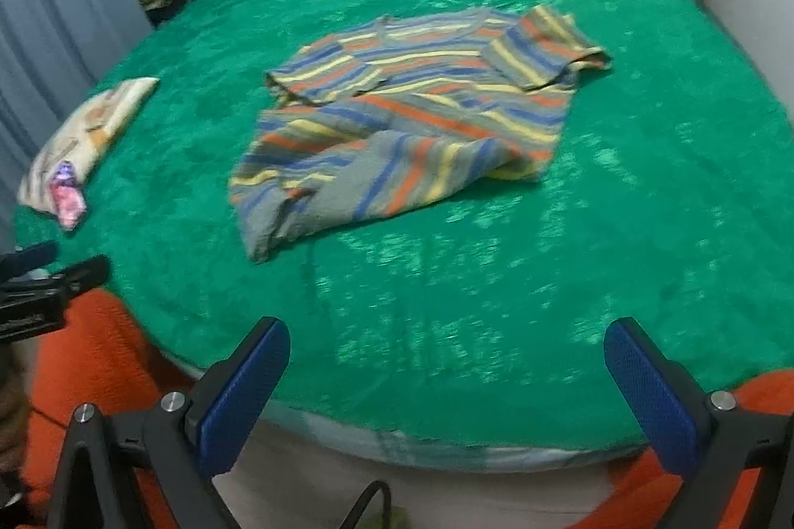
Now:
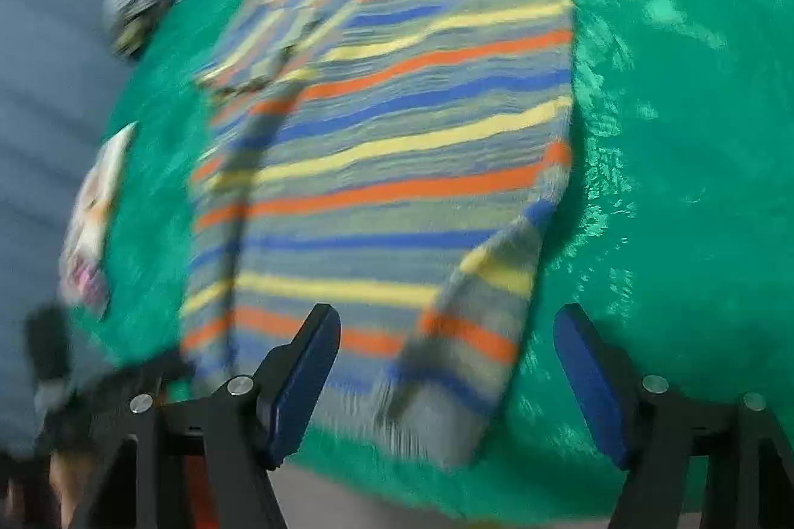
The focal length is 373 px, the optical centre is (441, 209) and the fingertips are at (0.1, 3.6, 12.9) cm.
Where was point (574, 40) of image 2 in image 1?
[552, 159]
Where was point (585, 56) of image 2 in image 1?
[556, 169]
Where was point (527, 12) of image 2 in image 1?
[532, 135]
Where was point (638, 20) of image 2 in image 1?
[591, 158]
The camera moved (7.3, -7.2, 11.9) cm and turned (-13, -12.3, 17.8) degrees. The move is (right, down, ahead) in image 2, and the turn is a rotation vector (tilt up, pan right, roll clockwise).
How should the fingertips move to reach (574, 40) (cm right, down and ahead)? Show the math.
Match in image 1: (552, 159)
Lens distortion: too large to triangulate
Depth by eye ≈ 17.3 cm
Right of the camera ≈ 7.0 cm
Down from the camera ≈ -8.9 cm
From the fingertips = (right, down, depth) - fingertips = (7.0, -8.9, 17.3) - (0.1, 3.6, 12.9) = (6.9, -12.5, 4.4) cm
Between the fingers? no
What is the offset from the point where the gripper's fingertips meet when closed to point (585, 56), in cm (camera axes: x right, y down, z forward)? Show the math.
Match in image 1: (556, 169)
Lens distortion: too large to triangulate
Depth by eye ≈ 16.8 cm
Right of the camera ≈ 7.3 cm
Down from the camera ≈ -7.8 cm
From the fingertips = (right, down, depth) - fingertips = (7.3, -7.8, 16.8) - (0.1, 3.6, 12.9) = (7.2, -11.4, 3.9) cm
Between the fingers? no
